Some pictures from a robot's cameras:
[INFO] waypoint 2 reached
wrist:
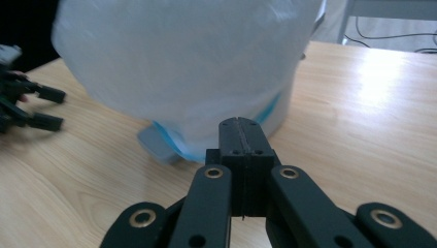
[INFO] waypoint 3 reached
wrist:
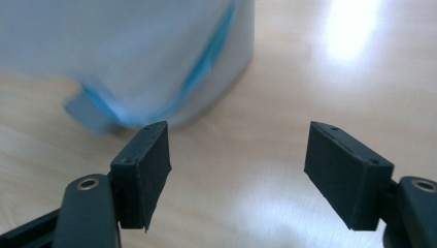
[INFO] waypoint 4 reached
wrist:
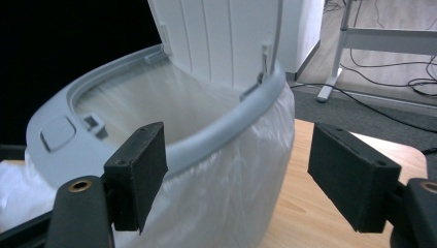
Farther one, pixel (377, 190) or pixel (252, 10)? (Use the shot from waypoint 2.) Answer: pixel (377, 190)
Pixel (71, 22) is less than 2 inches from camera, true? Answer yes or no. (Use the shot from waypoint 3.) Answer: No
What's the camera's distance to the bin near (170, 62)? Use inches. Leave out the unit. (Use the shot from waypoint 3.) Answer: 6.0
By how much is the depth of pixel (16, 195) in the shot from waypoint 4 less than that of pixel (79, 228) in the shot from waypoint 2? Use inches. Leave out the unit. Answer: 3.6
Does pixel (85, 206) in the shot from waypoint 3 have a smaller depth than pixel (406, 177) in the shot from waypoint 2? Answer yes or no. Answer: Yes
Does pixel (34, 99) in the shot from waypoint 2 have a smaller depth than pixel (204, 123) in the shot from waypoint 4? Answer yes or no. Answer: No
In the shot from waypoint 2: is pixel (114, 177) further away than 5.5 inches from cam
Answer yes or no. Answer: Yes
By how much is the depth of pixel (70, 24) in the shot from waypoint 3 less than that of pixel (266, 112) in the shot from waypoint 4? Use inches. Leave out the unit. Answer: 1.8
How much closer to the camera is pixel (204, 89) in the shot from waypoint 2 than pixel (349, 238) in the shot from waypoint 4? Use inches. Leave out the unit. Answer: 5.1
